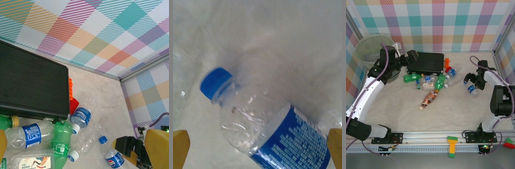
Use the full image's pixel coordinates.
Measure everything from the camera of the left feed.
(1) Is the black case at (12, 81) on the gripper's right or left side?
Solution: Left
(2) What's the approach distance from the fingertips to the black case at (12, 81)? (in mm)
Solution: 271 millimetres
